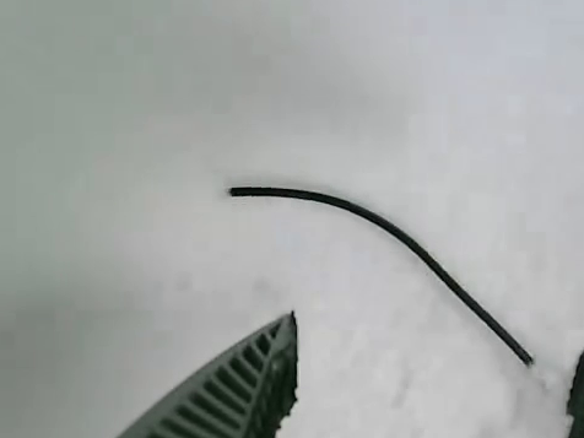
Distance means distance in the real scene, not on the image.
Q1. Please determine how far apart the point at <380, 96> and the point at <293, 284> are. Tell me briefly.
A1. Just about 75 mm.

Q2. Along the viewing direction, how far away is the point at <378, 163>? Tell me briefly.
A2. 198 mm, roughly.

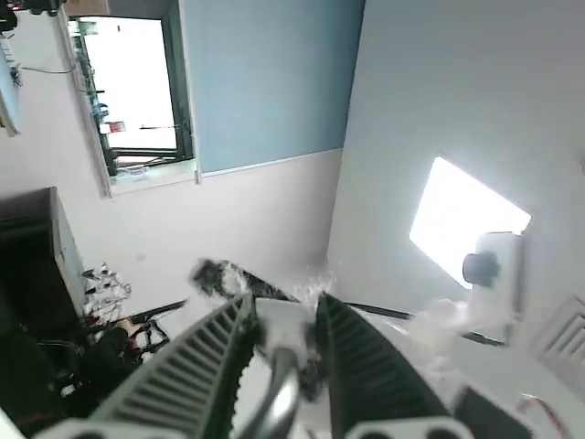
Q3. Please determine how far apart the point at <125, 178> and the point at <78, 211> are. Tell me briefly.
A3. Just about 308 mm.

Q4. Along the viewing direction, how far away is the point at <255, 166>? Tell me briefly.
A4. 2585 mm, roughly.

